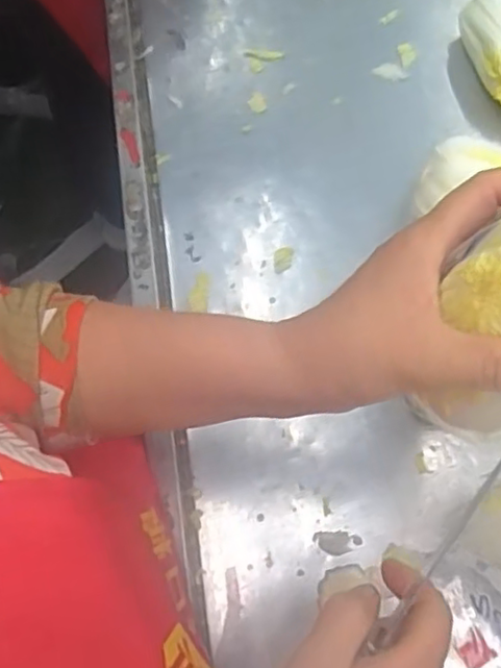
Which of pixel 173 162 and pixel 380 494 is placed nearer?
pixel 380 494

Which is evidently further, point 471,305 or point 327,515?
point 327,515

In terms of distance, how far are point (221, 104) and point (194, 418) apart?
14.17 inches

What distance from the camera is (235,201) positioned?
55.2 cm

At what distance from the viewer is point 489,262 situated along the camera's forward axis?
9.42 inches

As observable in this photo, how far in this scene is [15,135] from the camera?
1.55m

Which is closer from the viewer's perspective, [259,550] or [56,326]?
[56,326]

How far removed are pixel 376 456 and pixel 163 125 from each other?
33.4 cm

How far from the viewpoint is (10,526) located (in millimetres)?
224

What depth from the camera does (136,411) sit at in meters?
0.32

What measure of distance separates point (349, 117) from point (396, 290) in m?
0.35

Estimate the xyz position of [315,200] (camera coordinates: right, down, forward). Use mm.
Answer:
(55, -111, 550)

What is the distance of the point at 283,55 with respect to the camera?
600 millimetres

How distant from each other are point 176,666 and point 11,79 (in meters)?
1.46

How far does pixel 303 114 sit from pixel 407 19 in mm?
141

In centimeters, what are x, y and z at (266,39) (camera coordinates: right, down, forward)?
(1.6, -27.0, 60.6)

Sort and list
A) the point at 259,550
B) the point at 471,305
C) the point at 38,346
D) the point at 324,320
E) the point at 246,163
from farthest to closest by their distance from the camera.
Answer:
1. the point at 246,163
2. the point at 259,550
3. the point at 38,346
4. the point at 324,320
5. the point at 471,305

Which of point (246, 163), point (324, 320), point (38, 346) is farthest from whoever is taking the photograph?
point (246, 163)

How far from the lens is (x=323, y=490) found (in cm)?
47.6

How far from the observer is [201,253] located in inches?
21.25

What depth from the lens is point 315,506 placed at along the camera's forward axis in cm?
47.2

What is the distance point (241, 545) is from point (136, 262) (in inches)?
8.67

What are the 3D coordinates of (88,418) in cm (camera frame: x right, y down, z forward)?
(-7.5, 3.9, 32.3)
